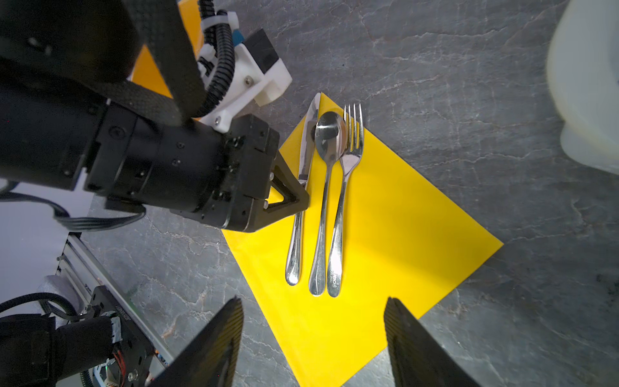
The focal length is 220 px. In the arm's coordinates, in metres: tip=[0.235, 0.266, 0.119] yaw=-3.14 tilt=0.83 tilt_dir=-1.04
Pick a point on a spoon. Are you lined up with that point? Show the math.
Spoon: pixel (332, 137)
Spot straight below the gripper: (370, 274)
Offset right in the image: about -0.026 m
Offset up in the image: about 0.118 m
Image right, in the arm's axes = (cos(yaw), sin(yaw)) = (cos(-3.14), sin(-3.14)) = (-1.000, -0.002)
Image up, in the arm's axes = (-sin(yaw), cos(yaw)) = (0.002, -1.000)
Move = offset right * image right + offset up * image up = -0.026 * (-1.000, -0.002) + 0.118 * (0.002, -1.000) = (0.026, -0.118) m
New position = tip + move = (0.235, 0.266) + (0.026, -0.118) = (0.261, 0.148) m
Length of the move = sqrt(0.026^2 + (-0.118)^2) = 0.121 m
Lined up (within 0.02 m)? 0.121 >= 0.02, so no
